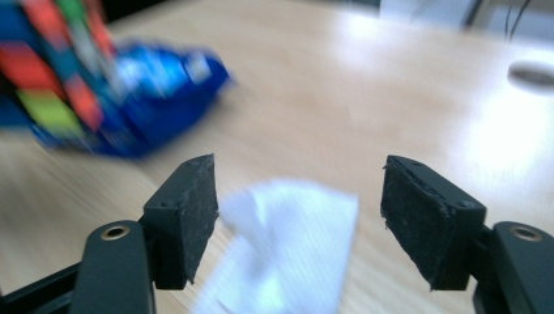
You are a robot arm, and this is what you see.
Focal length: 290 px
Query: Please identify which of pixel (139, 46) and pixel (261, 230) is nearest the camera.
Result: Comparing pixel (139, 46) with pixel (261, 230), the nearer to the camera is pixel (261, 230).
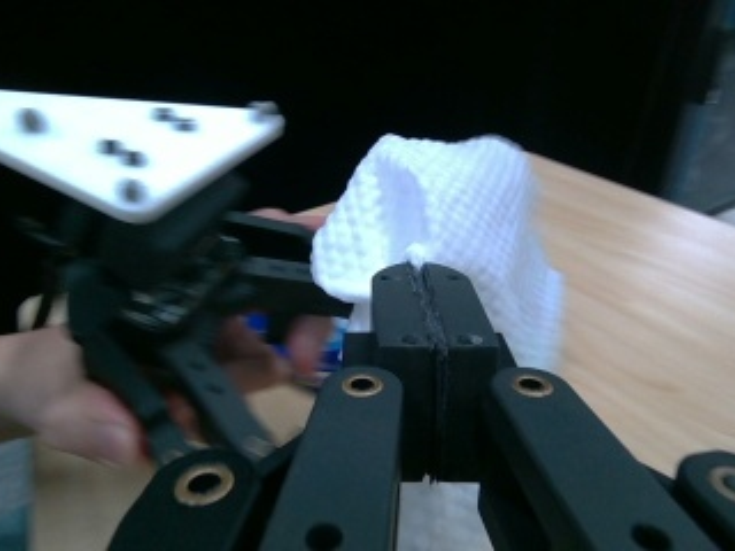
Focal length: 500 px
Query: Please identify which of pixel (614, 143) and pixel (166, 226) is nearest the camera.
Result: Comparing pixel (614, 143) with pixel (166, 226), the nearer to the camera is pixel (166, 226).
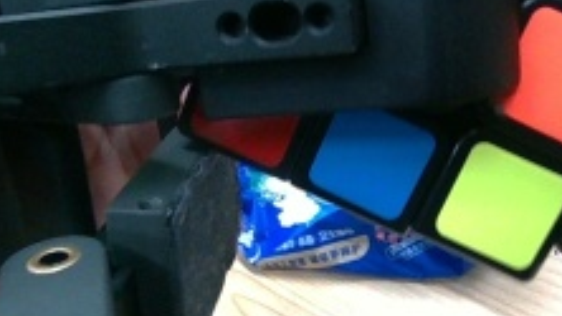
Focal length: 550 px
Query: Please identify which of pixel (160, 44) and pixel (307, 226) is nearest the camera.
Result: Comparing pixel (160, 44) with pixel (307, 226), the nearer to the camera is pixel (160, 44).
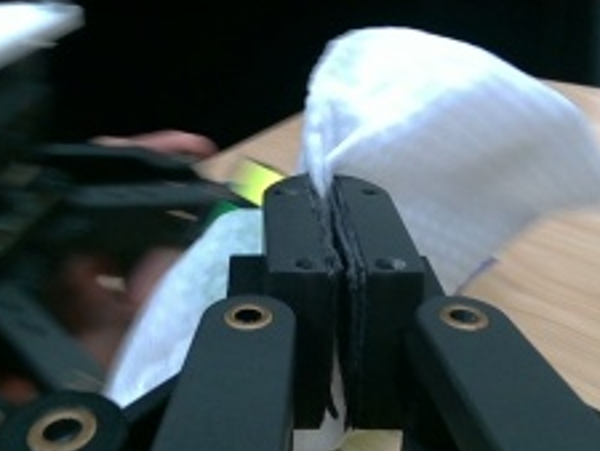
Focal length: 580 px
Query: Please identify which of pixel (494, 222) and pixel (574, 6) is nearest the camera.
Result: Comparing pixel (494, 222) with pixel (574, 6), the nearer to the camera is pixel (494, 222).
